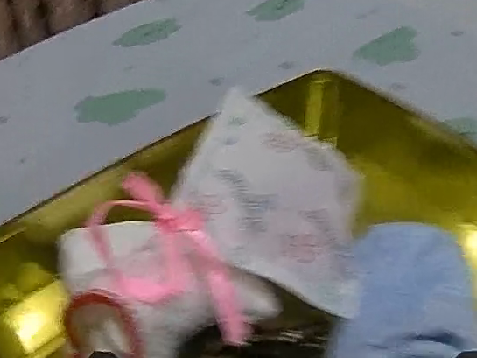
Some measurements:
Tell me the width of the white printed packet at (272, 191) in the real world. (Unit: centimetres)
7.7
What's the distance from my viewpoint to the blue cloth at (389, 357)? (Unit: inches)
6.2
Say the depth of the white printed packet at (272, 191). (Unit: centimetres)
22.4
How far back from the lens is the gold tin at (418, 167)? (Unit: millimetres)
293
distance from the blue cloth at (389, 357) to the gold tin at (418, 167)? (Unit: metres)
0.159
